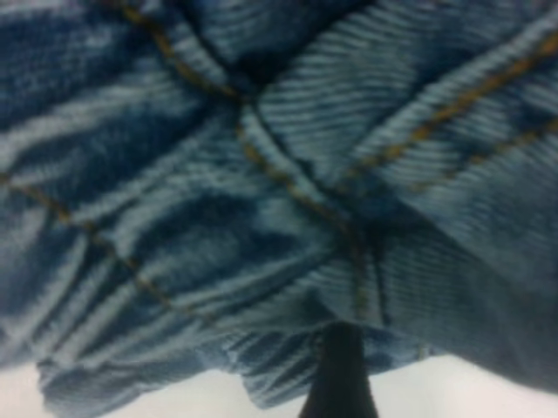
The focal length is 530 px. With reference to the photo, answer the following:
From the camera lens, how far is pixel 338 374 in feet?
0.320

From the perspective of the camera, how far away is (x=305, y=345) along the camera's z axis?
13.2cm

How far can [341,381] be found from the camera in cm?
9.5
